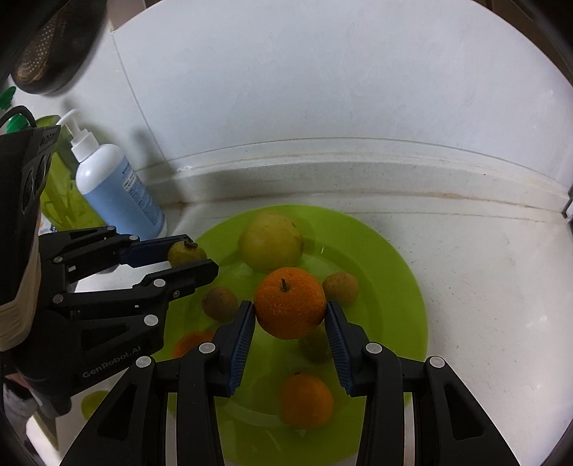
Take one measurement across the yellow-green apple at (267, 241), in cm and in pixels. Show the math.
Physical size ~ 4.9 cm
Edge pixels: (238, 249), (301, 233)
Size in the image = sqrt((301 - 238)**2 + (249 - 233)**2) = 65 px
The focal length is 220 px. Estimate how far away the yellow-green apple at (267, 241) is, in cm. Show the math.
Distance from the camera = focal length * physical size / size in the image = 220 * 4.9 / 65 = 16.6 cm
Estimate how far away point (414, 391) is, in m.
0.063
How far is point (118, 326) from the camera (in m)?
0.071
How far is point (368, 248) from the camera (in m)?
0.175
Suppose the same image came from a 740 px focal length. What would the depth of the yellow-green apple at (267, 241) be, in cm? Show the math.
Distance from the camera = focal length * physical size / size in the image = 740 * 4.9 / 65 = 55.8 cm
